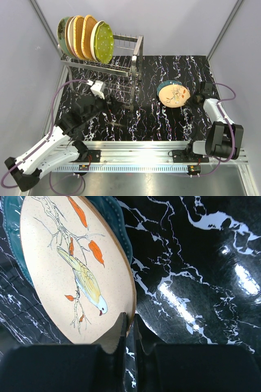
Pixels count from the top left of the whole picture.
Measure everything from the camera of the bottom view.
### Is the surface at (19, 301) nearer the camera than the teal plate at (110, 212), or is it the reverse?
teal plate at (110, 212)

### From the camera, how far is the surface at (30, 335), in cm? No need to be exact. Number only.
41

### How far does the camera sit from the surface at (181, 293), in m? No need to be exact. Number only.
0.19

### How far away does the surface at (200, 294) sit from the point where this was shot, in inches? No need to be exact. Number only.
7

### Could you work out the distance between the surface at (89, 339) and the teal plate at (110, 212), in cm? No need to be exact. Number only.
14

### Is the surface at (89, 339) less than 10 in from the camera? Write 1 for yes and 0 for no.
1

